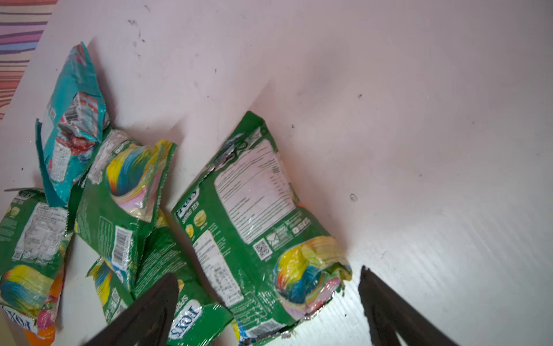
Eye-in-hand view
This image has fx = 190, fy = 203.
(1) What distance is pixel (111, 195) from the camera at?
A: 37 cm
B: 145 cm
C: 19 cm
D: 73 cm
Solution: C
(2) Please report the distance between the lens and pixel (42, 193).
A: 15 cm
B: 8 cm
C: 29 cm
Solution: C
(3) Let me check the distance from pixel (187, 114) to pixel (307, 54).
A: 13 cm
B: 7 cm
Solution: A
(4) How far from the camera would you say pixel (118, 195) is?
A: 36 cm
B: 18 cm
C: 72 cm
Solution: B
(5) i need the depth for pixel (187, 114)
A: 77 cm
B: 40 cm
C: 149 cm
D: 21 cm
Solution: D
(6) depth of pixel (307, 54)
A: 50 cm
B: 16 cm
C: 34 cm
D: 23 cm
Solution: B
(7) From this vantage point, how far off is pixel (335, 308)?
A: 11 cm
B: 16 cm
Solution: B
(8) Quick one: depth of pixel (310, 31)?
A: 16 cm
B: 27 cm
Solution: A
